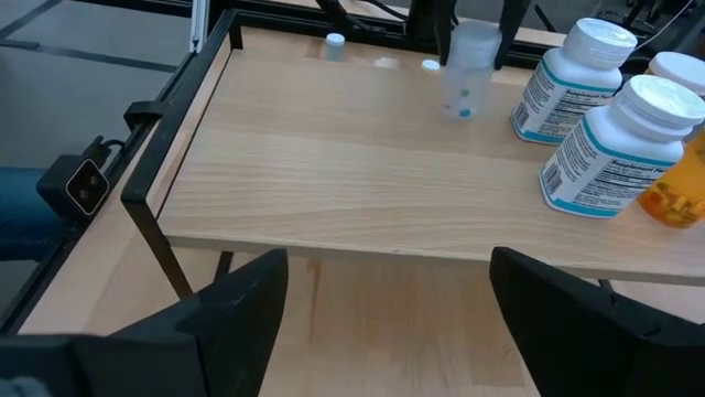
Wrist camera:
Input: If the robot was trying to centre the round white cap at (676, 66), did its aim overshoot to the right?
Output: No.
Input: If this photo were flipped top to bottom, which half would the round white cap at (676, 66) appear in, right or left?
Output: Right.
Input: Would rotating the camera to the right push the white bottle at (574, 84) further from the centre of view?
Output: No.
